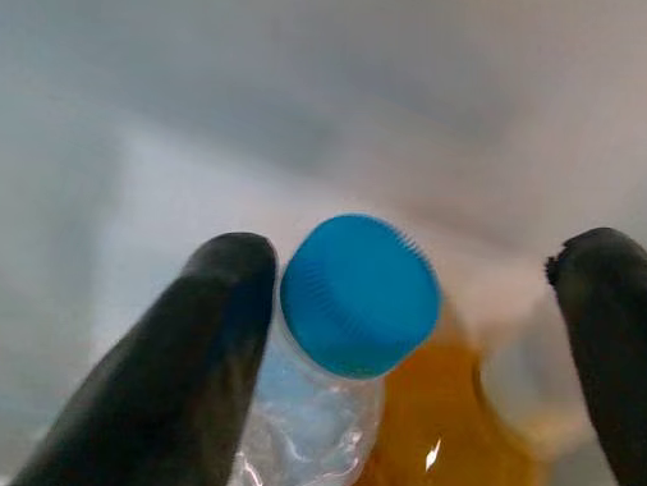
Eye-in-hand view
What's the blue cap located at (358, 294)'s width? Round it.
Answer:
~0.03 m
